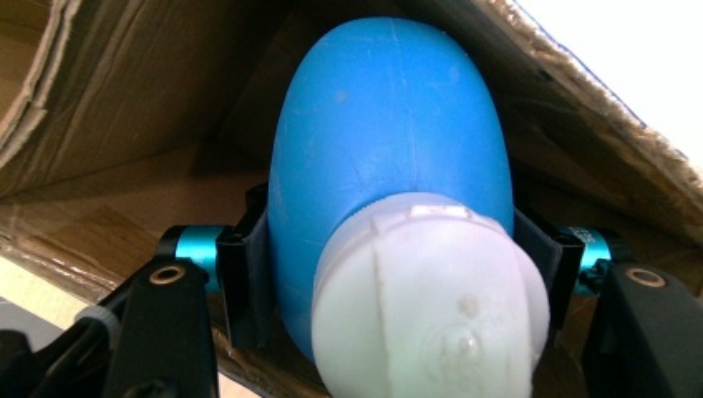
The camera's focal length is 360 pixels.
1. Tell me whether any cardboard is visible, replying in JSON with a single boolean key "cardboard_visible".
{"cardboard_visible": true}
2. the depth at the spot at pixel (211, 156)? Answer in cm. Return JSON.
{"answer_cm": 18.4}
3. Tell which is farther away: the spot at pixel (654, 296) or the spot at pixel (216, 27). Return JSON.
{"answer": "spot at pixel (216, 27)"}
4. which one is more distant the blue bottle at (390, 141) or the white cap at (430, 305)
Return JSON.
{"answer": "blue bottle"}
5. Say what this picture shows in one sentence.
A blue bottle with a white cap sits between the black fingers of a gripper, with a cardboard box around it.
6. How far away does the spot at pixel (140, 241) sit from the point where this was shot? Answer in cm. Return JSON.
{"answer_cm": 9.5}
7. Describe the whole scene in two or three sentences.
A smooth blue bottle with a large white cap fills the middle of the view, with a black gripper finger on either side of it. The gripper has teal metallic parts and brass-coloured rings. Behind the bottle are the brown walls and worn edges of a cardboard box, with a bright white area at the top right.
